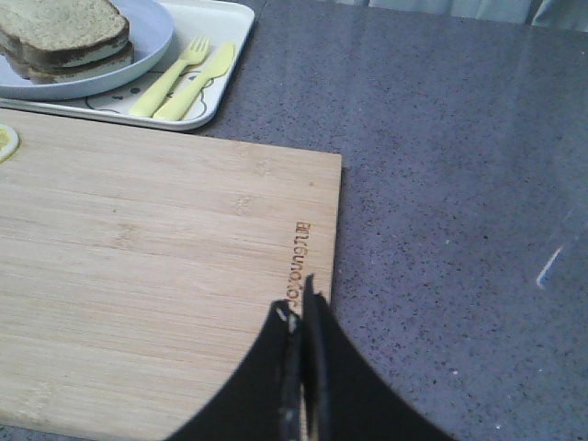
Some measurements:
For this photo, is the spot at 168,164 or the spot at 310,366 closer to the camera?
spot at 310,366
How far away from the viewer does the spot at 334,333 sit, in cm?
9.3
Between the spot at 76,167 and the spot at 322,76, how far is it, in cm?
27.8
Depth order question: does the spot at 322,76 come after the spot at 402,248 going away from the camera?
Yes
If I'm looking through this camera, how far away is the spot at 27,348, in cm?
25.0
What is the distance between the camera and the spot at 76,167, in cm?
35.1
